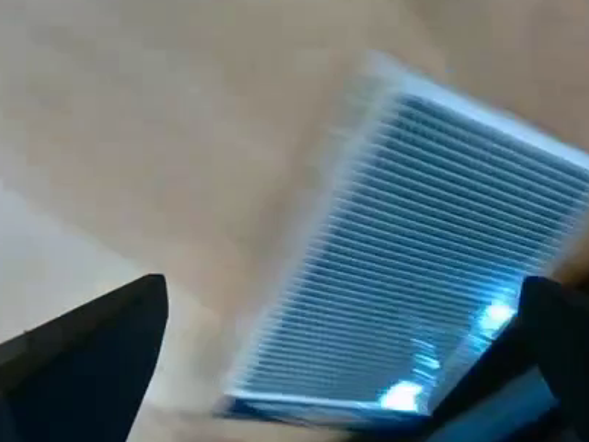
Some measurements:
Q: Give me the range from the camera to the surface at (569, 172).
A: 0.132m, roughly.
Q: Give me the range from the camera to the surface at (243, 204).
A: 0.116m, roughly.
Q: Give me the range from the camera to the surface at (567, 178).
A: 0.134m, roughly.
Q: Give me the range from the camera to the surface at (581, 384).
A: 0.086m, roughly.
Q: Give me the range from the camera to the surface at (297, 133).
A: 0.109m, roughly.
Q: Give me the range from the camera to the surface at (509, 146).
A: 0.123m, roughly.
